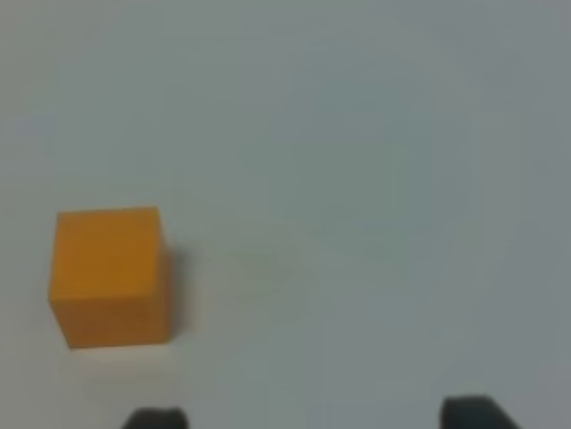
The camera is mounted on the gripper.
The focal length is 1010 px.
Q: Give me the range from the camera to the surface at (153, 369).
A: around 394 millimetres
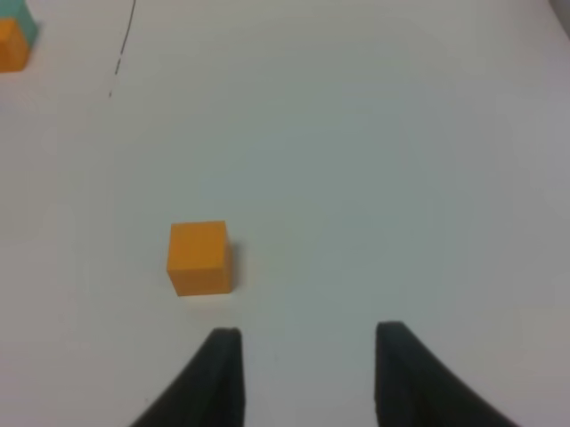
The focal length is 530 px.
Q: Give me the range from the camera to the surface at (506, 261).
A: around 406 millimetres
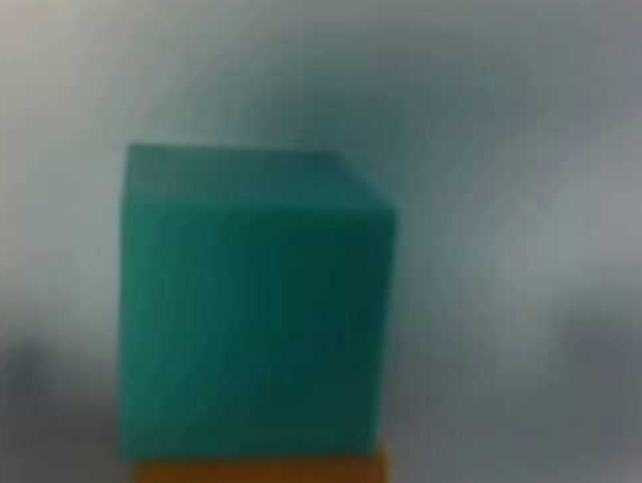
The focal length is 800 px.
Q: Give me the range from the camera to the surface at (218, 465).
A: around 119 millimetres
